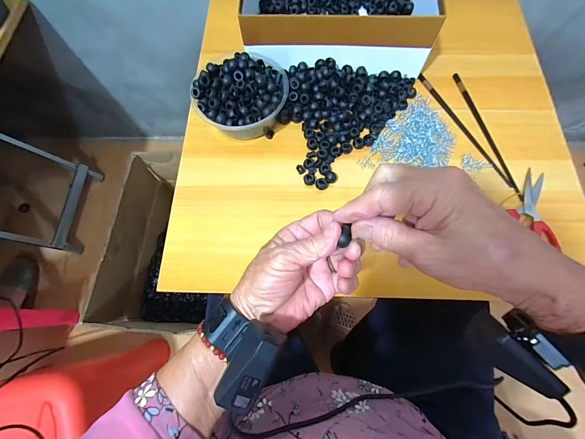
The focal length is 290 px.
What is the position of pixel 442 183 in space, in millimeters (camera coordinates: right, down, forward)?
(95, -23, 181)

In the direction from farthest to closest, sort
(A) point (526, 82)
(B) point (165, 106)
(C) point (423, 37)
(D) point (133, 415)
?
(B) point (165, 106) > (A) point (526, 82) > (C) point (423, 37) > (D) point (133, 415)

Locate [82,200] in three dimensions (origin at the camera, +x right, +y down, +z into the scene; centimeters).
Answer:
(-71.5, -6.5, 97.5)

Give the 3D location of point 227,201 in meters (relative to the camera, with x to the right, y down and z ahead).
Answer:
(-0.096, -0.027, 0.424)

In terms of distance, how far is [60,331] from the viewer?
2.800 ft

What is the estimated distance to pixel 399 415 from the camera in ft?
1.136

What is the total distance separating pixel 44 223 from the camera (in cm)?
101.4

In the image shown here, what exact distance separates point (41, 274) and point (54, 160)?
363 millimetres

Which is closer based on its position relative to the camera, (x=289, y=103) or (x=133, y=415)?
(x=133, y=415)

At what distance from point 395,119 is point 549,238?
0.271 m

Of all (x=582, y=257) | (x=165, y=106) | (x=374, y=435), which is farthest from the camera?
(x=165, y=106)

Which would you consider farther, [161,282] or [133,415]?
[161,282]

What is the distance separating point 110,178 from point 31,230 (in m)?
0.314

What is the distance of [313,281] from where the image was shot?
280mm

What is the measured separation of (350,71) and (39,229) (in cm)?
117.0

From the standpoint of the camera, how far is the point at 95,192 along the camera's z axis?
3.309ft

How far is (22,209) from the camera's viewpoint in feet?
3.193

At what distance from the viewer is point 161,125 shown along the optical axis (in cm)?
102.7

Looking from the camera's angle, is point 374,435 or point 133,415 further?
point 374,435

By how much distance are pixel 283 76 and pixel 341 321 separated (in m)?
0.649

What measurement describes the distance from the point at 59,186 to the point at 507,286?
121.8cm

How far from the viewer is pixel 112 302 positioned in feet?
2.282

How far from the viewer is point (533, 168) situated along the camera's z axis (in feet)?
1.411
